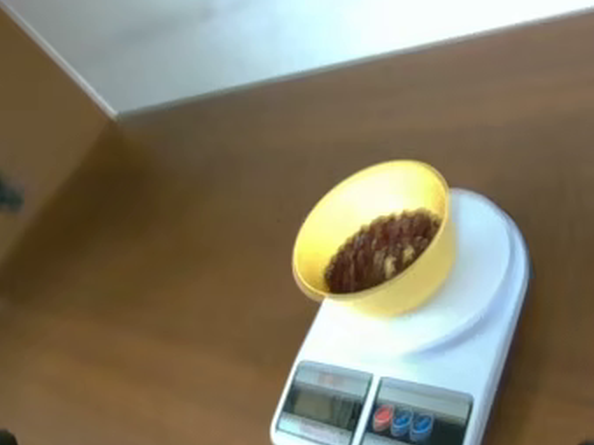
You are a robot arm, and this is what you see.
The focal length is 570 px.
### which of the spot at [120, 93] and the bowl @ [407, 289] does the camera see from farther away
The spot at [120, 93]

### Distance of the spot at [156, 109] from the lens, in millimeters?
Around 1036 millimeters

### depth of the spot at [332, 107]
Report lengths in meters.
Around 0.70 meters

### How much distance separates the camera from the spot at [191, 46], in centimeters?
Around 87 centimeters

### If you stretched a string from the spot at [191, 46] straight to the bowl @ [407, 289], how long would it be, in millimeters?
Around 643 millimeters

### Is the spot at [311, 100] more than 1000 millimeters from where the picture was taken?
No

